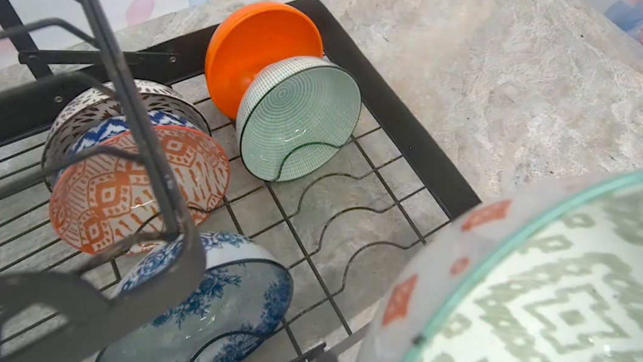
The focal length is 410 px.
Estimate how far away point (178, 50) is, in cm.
38.0
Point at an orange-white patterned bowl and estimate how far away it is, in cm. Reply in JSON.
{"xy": [136, 194], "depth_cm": 33.5}
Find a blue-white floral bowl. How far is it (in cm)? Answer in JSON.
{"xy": [193, 335], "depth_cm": 29.1}
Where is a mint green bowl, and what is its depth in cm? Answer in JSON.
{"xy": [301, 117], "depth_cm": 37.0}
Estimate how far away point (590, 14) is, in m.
0.579
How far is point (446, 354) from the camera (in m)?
0.114
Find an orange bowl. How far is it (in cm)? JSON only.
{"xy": [263, 48], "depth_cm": 37.4}
